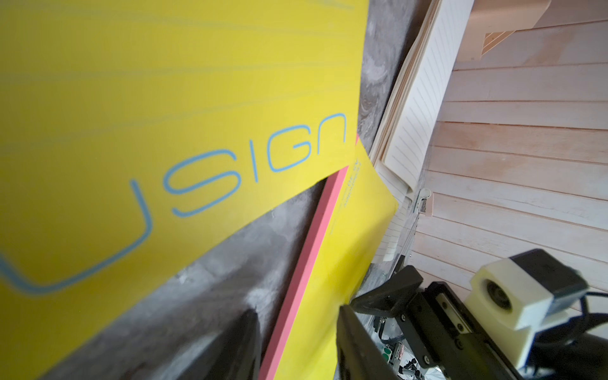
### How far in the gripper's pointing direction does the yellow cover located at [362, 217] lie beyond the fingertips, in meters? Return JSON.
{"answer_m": 0.087}

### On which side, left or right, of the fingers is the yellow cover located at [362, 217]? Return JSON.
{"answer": "right"}

